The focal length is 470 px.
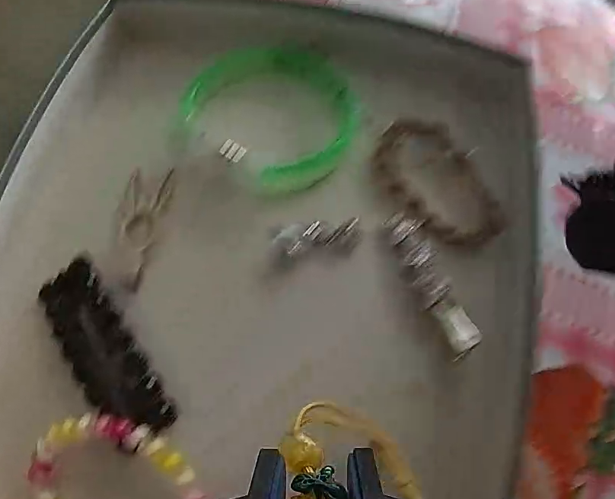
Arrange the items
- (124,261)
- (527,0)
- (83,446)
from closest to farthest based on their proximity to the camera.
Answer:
(83,446)
(124,261)
(527,0)

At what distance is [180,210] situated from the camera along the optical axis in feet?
0.617

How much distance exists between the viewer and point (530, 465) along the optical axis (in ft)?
0.526

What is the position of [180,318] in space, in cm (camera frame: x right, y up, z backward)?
(-4.8, -2.5, -17.1)

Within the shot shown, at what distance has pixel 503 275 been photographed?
7.04 inches

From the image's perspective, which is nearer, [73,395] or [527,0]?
[73,395]

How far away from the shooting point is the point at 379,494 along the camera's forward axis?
89 mm

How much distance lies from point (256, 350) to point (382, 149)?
0.100m

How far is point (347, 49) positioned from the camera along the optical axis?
0.219 meters

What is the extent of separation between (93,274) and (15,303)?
3.9 centimetres

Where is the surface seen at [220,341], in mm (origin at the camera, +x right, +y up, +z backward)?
(-32, -33, -168)

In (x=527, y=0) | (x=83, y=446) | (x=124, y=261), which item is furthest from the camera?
(x=527, y=0)

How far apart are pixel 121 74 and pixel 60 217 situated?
0.084 metres

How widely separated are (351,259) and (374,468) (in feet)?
0.309

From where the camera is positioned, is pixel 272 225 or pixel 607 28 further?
pixel 607 28

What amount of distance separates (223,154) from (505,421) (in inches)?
5.72

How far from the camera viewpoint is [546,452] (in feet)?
0.532

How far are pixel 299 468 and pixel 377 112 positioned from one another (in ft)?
0.521

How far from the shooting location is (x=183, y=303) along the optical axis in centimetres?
17.3

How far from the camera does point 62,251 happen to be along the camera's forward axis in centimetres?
18.0

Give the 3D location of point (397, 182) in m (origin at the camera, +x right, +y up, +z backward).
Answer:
(0.037, 0.029, -0.194)

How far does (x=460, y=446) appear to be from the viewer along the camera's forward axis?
15.8 cm

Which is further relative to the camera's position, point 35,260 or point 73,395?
point 35,260
